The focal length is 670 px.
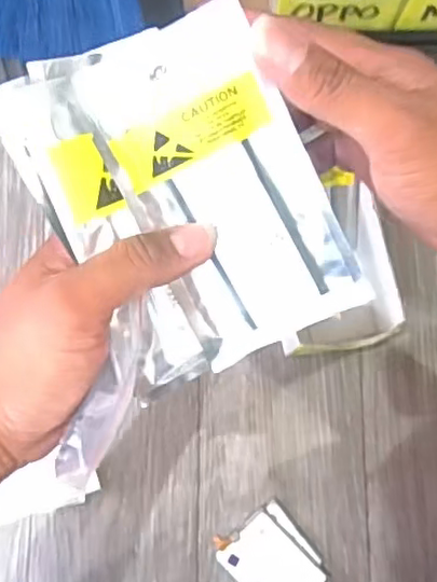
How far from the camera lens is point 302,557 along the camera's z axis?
588 mm

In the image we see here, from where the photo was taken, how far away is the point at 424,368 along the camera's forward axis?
62.9 centimetres

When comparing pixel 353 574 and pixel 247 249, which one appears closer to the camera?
pixel 247 249

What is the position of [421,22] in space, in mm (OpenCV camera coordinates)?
(148, -196, 489)

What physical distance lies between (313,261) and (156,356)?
8.1 centimetres

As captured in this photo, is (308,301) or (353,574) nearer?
(308,301)

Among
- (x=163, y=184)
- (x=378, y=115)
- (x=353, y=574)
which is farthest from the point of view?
(x=353, y=574)

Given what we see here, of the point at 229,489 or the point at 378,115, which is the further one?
the point at 229,489

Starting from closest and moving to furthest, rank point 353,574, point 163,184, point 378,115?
point 378,115, point 163,184, point 353,574

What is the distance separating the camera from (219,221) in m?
0.286

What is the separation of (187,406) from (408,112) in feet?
1.432

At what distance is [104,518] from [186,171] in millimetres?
429

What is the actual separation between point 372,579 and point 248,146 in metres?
0.461

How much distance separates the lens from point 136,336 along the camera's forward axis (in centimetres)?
28.8

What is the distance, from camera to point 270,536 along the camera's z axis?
1.937 ft

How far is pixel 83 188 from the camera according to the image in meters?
0.276

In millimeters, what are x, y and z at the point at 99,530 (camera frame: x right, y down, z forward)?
(-108, 218, 607)

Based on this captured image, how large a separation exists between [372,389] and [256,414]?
11.2 centimetres

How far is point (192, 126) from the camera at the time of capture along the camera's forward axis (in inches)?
10.73

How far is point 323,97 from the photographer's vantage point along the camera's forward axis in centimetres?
24.7

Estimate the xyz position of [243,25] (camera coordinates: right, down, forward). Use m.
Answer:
(0.010, -0.103, 0.261)

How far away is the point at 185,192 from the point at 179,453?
0.391 metres

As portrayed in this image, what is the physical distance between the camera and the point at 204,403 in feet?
2.055
